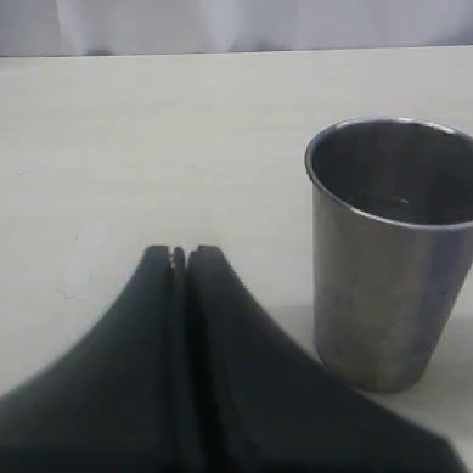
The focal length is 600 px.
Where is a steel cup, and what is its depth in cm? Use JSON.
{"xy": [404, 246], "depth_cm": 24.4}
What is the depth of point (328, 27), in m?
0.673
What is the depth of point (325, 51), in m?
0.668
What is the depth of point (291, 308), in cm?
36.1
